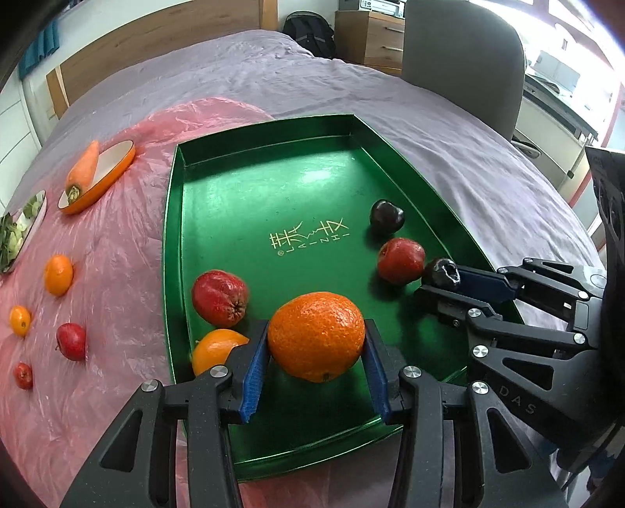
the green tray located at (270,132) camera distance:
25.2 centimetres
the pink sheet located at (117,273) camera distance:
15.3 centimetres
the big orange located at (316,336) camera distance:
9.0 centimetres
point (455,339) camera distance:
14.1 centimetres
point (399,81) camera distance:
50.8 centimetres
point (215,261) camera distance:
16.9 centimetres
